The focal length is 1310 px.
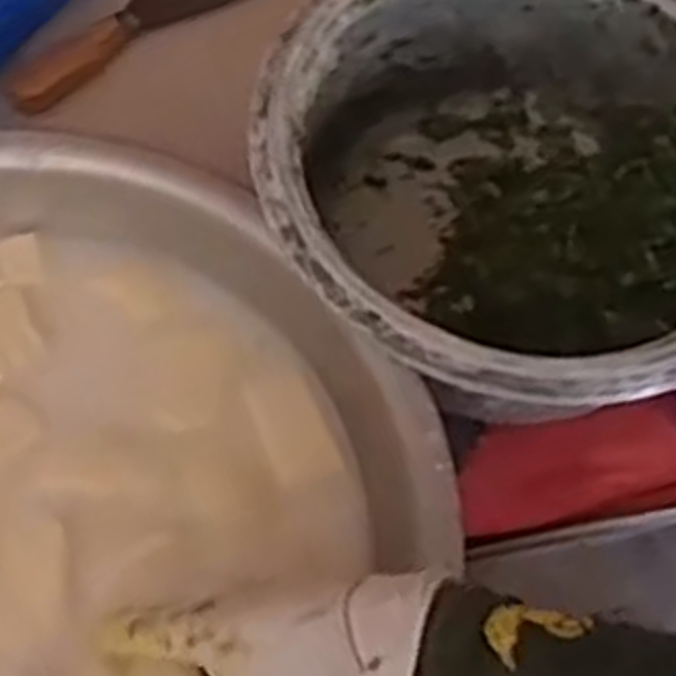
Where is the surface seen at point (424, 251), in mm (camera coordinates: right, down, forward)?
(47, -48, 742)

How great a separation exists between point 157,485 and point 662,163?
12.57 inches

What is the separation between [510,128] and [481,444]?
0.211 meters

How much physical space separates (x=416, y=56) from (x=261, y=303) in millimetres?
184

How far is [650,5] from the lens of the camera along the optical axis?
68.6 cm

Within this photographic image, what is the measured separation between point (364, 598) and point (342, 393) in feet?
0.575

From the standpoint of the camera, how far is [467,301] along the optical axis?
0.718 metres

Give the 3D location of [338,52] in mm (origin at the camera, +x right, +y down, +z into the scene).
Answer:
(0, -145, 666)

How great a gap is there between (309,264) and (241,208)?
51mm

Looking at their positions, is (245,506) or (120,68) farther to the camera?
(120,68)

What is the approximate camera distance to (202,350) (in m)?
0.624

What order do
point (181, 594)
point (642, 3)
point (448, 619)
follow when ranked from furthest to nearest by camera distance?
point (642, 3) > point (181, 594) > point (448, 619)

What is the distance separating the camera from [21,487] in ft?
1.954

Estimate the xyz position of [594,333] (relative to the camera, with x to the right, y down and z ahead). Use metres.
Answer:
(0.130, -0.002, 0.690)

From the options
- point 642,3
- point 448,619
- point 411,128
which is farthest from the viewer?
point 411,128

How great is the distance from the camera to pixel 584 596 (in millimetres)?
648

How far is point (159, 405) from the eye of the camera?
2.004 feet

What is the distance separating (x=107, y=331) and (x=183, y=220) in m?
0.071

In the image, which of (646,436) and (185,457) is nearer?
(185,457)

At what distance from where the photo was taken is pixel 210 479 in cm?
59.6

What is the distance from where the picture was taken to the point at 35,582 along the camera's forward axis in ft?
1.909

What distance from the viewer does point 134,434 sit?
0.605m

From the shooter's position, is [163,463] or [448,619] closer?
[448,619]
